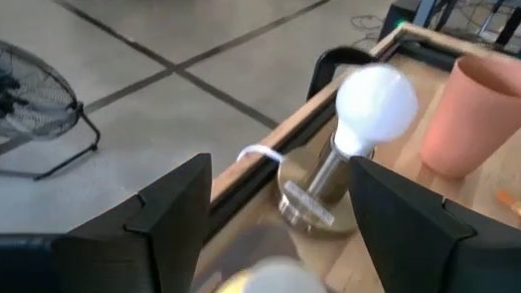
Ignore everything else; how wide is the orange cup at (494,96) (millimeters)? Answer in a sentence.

For the orange cup at (494,96), the width is 82mm.

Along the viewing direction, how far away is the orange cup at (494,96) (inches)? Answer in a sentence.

Looking through the camera, the orange cup at (494,96) is about 11.5in away.

